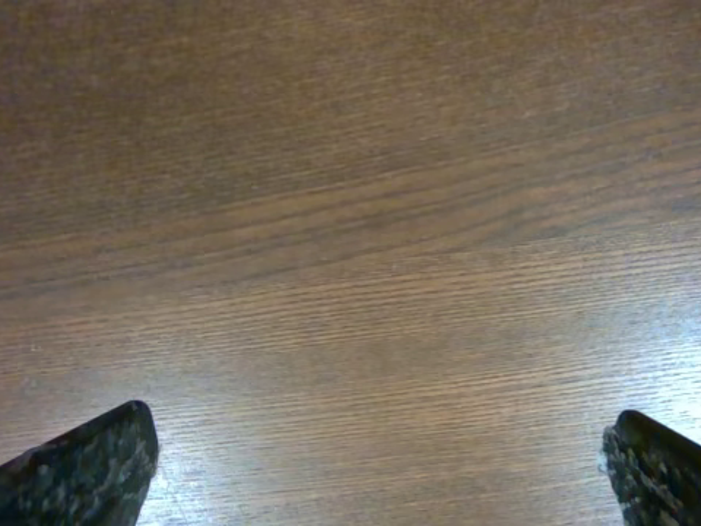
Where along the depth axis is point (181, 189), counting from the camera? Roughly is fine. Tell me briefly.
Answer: The estimated depth of point (181, 189) from the camera is 20 cm.
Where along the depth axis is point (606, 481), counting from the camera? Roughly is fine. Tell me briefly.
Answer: The estimated depth of point (606, 481) from the camera is 20 cm.
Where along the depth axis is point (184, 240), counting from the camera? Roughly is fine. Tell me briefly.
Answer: The estimated depth of point (184, 240) from the camera is 21 cm.
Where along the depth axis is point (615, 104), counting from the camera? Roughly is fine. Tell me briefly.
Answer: The estimated depth of point (615, 104) from the camera is 18 cm.
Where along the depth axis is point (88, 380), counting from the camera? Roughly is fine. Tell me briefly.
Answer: The estimated depth of point (88, 380) from the camera is 22 cm.
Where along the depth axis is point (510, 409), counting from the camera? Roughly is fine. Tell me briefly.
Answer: The estimated depth of point (510, 409) from the camera is 20 cm.
